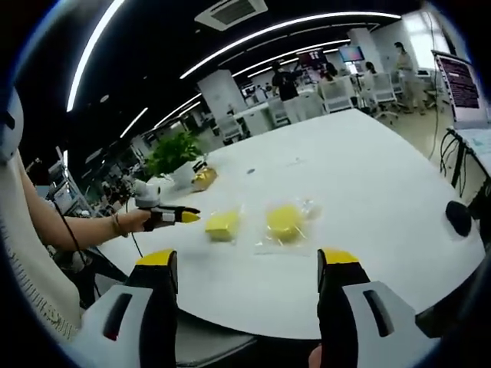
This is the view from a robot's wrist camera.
The estimated width of the yellow silicone block located at <222, 225> is 96 millimetres.
Measured from the camera, the closer of the potted plant and the yellow silicone block located at <222, 225> is the yellow silicone block.
